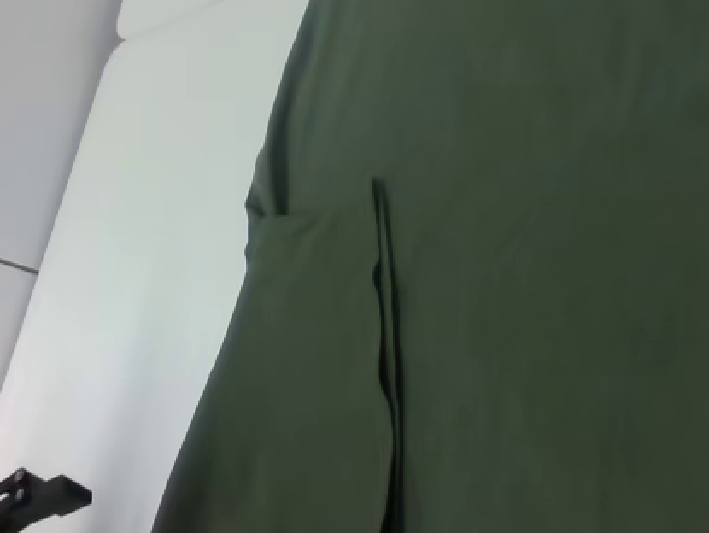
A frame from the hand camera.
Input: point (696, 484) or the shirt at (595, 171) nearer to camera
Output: Point (696, 484) is closer to the camera.
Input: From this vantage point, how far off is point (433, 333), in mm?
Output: It's roughly 438 millimetres from the lens.
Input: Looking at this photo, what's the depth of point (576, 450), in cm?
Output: Depth: 36 centimetres.
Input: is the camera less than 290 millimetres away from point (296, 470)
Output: No
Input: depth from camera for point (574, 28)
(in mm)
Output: It's 425 millimetres away.
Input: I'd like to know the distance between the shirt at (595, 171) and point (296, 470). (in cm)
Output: Around 20 centimetres, point to point.
